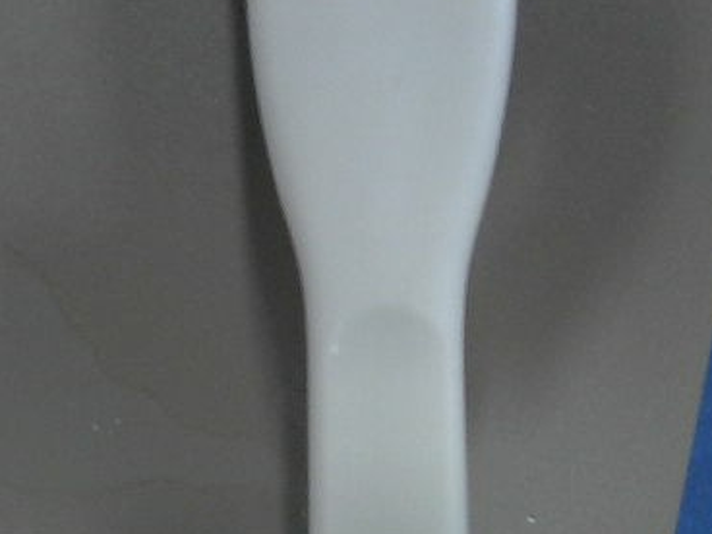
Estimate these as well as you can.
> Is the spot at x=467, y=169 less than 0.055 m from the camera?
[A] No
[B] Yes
A
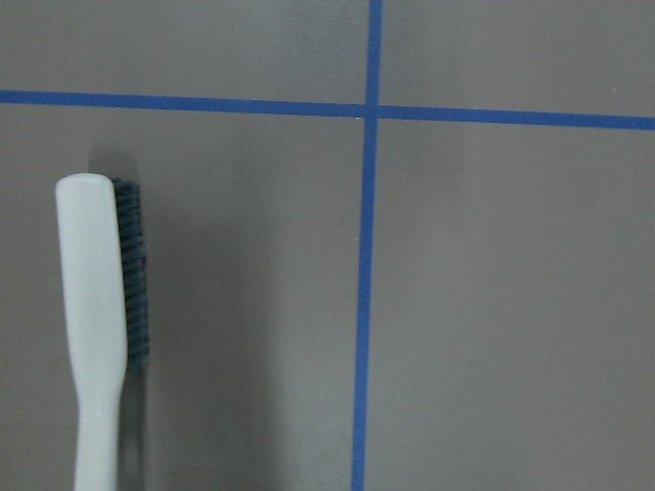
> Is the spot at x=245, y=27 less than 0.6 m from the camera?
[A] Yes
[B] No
A
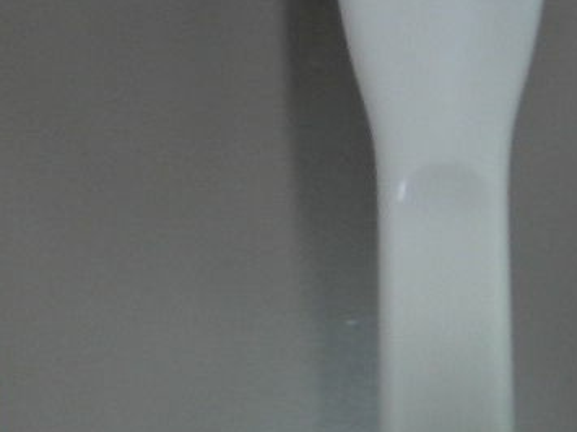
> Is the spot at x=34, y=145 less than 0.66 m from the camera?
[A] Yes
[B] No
A
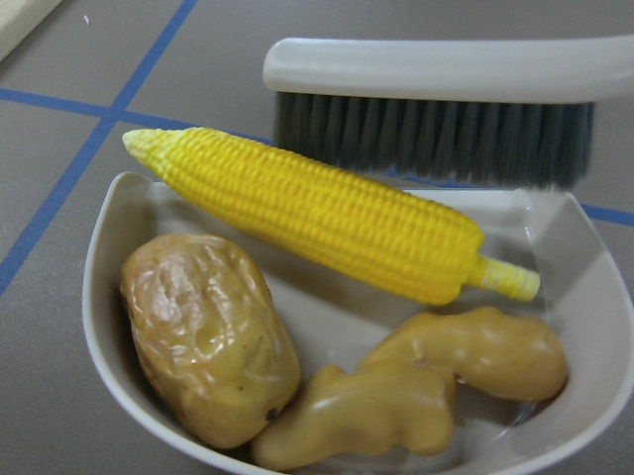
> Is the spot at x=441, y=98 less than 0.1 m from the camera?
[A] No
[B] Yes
A
